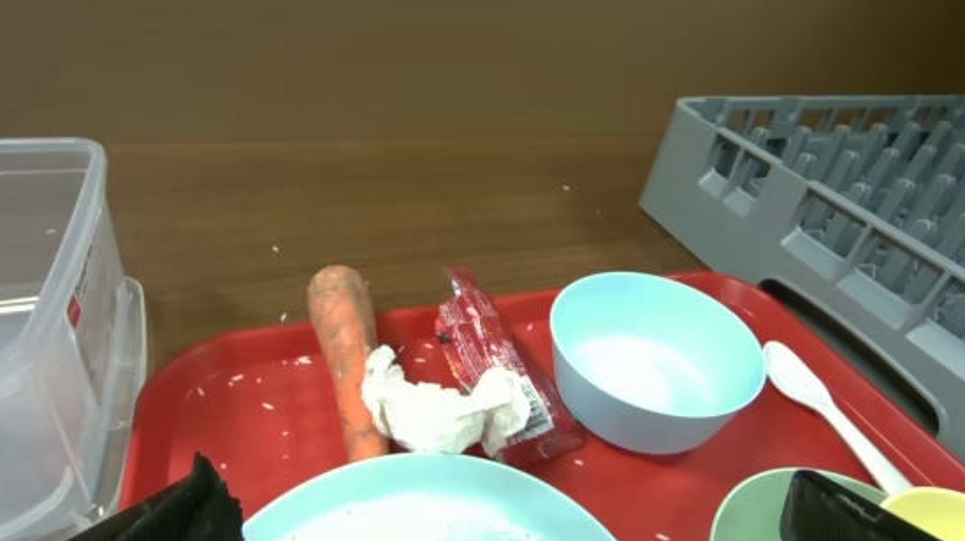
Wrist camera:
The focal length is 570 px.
depth reading for the pale-blue plate near (x=484, y=487)	259mm
distance from fingertips to the red tray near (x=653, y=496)	212mm
hand lateral shift for the pale-blue plate near (x=484, y=487)	left: 11mm
